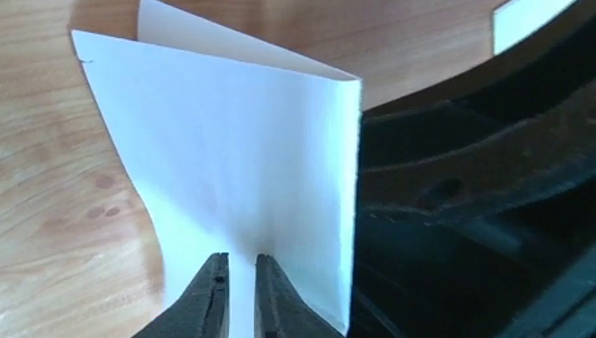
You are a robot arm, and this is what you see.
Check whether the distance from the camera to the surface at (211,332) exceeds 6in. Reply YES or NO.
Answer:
NO.
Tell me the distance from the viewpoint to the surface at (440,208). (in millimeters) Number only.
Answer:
103
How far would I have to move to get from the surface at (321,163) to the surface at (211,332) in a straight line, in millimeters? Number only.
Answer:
46
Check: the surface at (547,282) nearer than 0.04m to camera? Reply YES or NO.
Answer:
NO.
